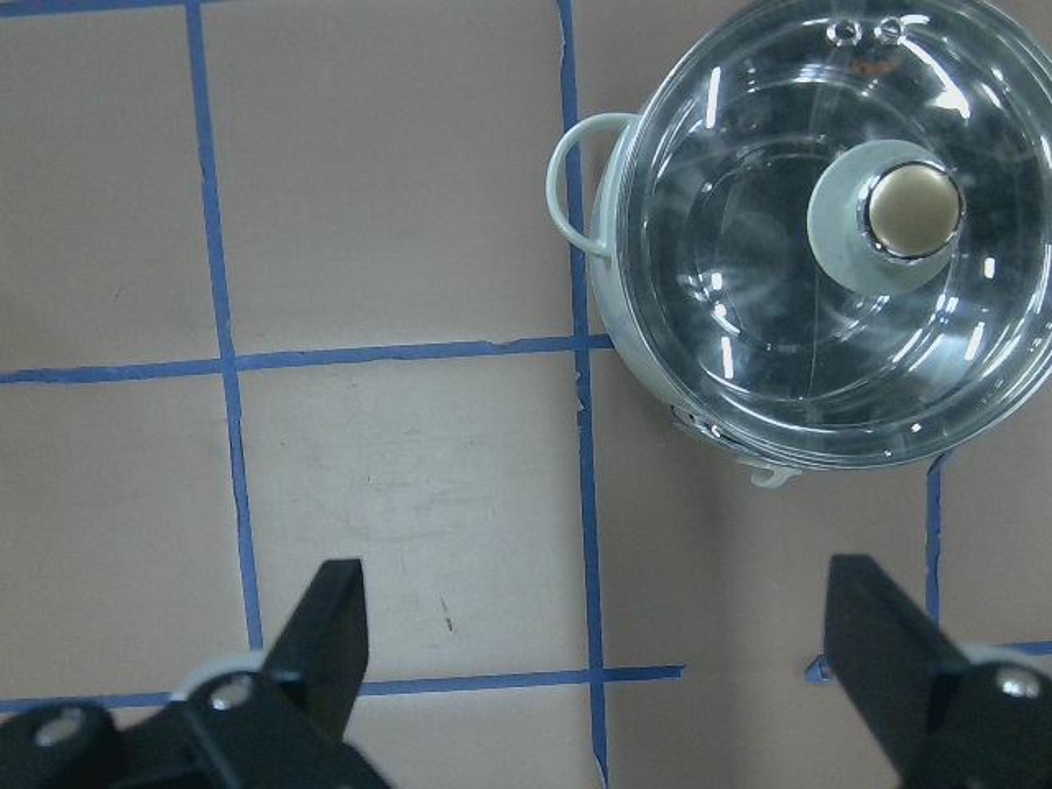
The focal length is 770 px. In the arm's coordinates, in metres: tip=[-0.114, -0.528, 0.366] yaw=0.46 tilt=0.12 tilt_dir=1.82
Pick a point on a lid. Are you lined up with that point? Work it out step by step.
Lid: at (775, 280)
Spot straight below the gripper: (555, 401)
Offset right in the image ~ 0.124 m
Offset up in the image ~ 0.076 m
Image right, in the arm's axes = (cos(yaw), sin(yaw)) = (cos(0.46), sin(0.46)) = (0.896, 0.444)
Image up, in the arm's axes = (-sin(yaw), cos(yaw)) = (-0.444, 0.896)
Move = offset right * image right + offset up * image up = 0.124 * (0.896, 0.444) + 0.076 * (-0.444, 0.896) = (0.077, 0.123) m
Target = tip + move = (-0.114, -0.528) + (0.077, 0.123) = (-0.037, -0.405) m
Distance to move = sqrt(0.077**2 + 0.123**2) = 0.145 m
Lined up (within 0.02 m)? 0.145 >= 0.02, so no
